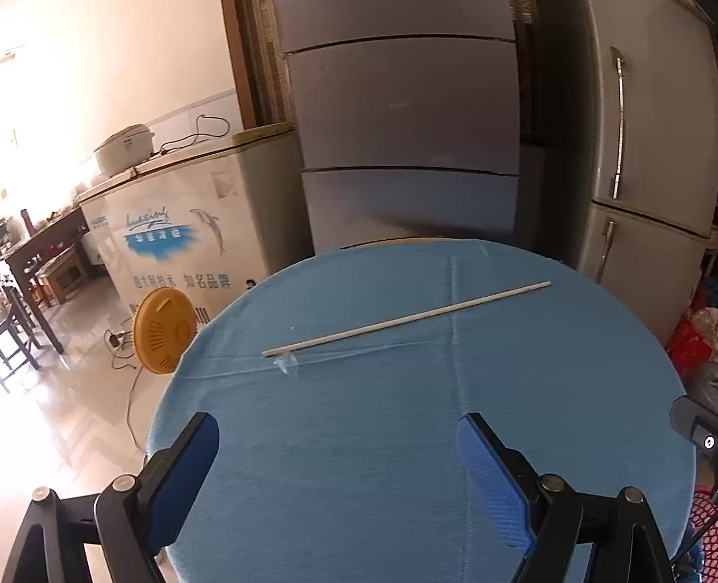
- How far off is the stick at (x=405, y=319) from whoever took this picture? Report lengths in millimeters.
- 519 millimeters
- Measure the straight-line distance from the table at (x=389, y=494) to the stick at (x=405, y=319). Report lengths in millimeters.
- 287 millimeters
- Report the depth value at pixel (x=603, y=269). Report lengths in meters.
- 0.727 meters
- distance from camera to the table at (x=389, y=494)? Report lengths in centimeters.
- 28.4 centimeters
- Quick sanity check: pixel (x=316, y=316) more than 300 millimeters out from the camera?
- yes
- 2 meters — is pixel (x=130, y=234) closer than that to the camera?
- yes
